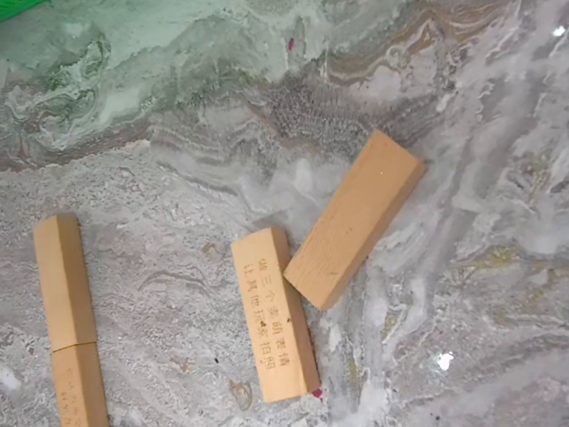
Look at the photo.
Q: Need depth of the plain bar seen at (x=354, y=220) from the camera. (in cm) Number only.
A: 20.2
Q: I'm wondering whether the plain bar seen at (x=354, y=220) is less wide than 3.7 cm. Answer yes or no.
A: Yes
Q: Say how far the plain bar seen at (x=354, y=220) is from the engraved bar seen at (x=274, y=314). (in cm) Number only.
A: 5.6
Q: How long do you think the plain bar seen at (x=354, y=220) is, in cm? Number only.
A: 7.4
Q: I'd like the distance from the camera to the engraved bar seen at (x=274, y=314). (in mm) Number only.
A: 219
